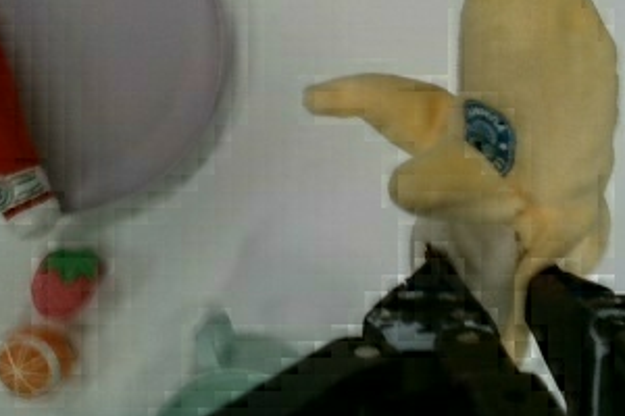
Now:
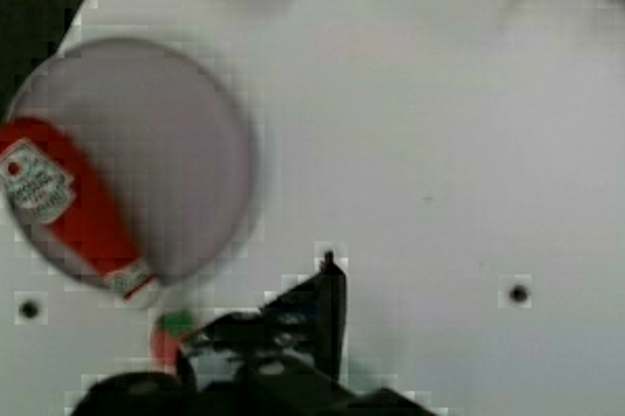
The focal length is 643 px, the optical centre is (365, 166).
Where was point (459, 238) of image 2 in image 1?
hidden
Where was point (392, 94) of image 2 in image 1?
hidden
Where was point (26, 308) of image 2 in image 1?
out of view
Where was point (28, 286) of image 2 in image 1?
out of view
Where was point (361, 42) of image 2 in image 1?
[375, 47]
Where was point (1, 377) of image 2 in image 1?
out of view
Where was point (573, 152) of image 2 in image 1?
out of view
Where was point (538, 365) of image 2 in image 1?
out of view
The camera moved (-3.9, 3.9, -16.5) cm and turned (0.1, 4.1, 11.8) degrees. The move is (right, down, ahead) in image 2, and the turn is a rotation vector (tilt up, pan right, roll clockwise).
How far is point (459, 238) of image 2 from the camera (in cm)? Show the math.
In image 1: hidden, so can't triangulate
Depth ≈ 61.9 cm
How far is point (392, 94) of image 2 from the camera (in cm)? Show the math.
In image 1: hidden, so can't triangulate
Depth ≈ 62.2 cm
